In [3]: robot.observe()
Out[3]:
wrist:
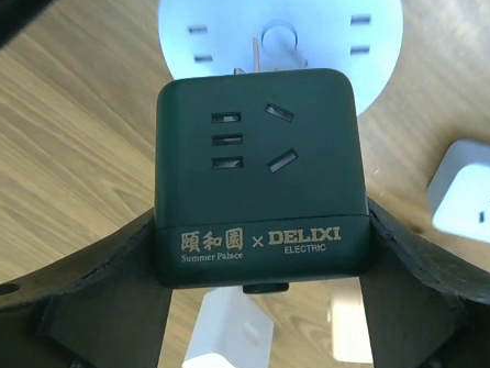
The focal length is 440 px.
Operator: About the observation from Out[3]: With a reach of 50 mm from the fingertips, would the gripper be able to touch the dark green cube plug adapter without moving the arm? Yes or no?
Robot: Yes
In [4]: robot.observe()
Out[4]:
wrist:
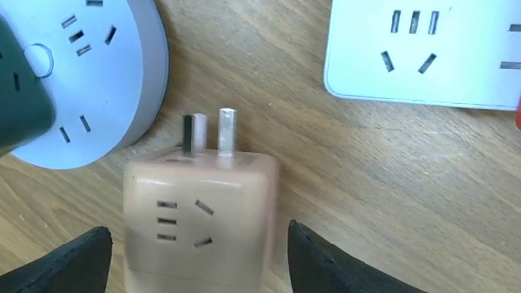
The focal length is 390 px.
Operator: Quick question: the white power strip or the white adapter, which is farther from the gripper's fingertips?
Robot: The white power strip
